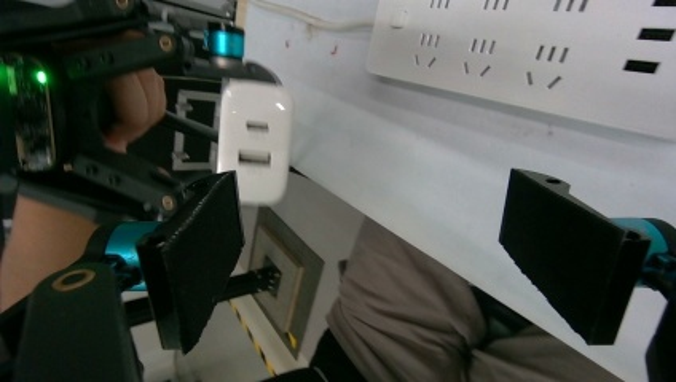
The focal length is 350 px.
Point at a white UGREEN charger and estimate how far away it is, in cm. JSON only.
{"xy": [257, 104], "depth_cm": 13.6}
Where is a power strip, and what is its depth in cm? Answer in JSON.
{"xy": [571, 59], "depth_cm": 18.0}
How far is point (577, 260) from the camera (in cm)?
8.1
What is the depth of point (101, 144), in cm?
16.7
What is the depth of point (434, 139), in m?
0.279
